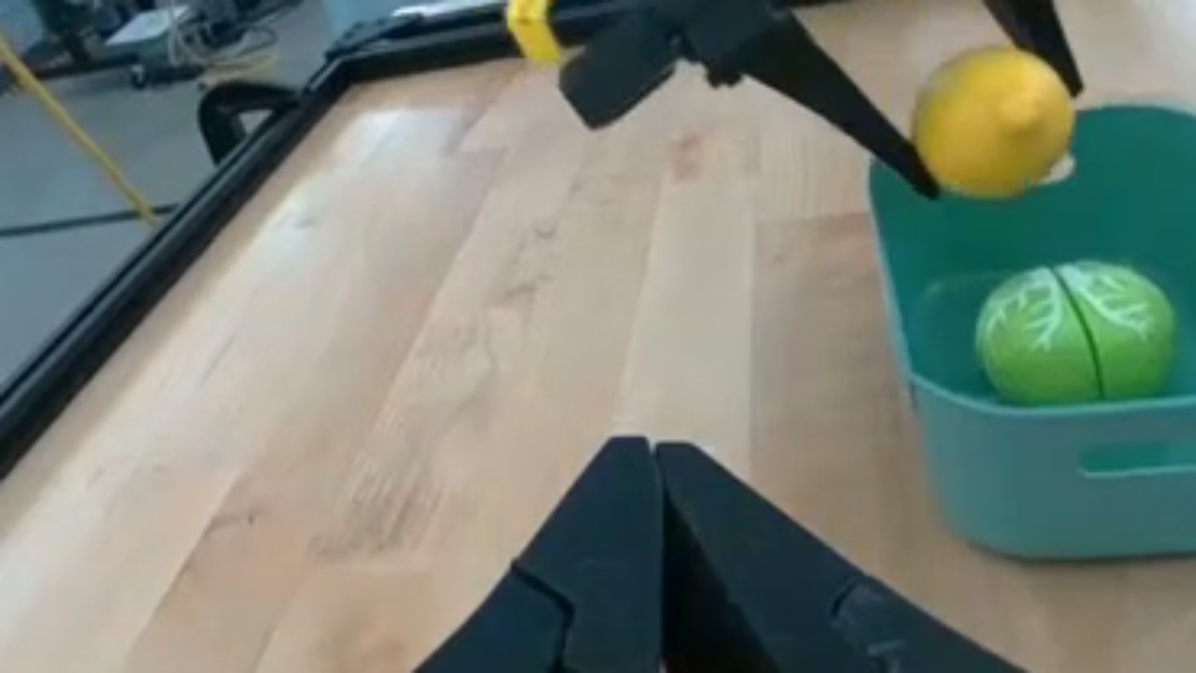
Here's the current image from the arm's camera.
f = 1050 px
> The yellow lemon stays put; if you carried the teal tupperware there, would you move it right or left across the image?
left
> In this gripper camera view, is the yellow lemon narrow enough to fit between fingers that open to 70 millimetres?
yes
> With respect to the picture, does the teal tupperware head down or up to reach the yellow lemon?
up
